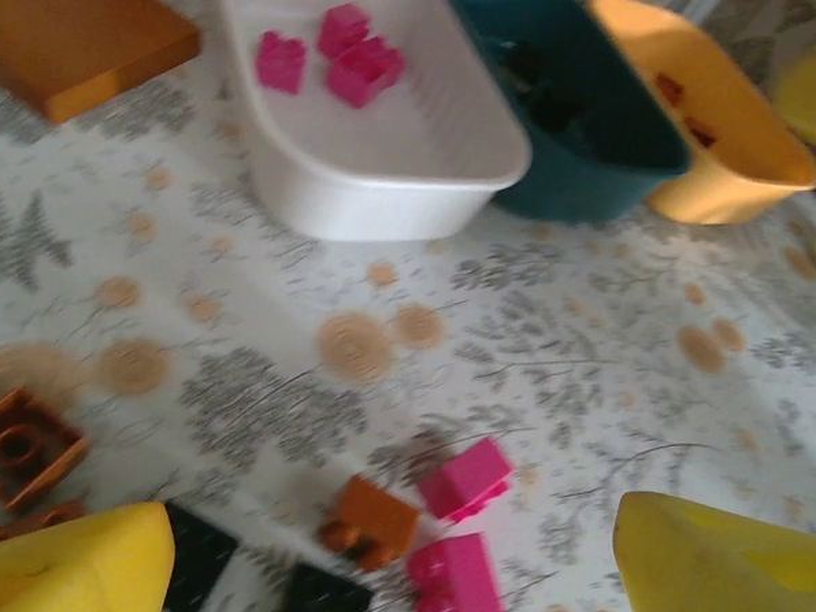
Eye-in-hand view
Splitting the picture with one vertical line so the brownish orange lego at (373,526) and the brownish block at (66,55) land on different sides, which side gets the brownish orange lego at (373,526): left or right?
Right
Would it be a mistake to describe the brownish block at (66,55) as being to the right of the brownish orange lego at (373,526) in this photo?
Yes
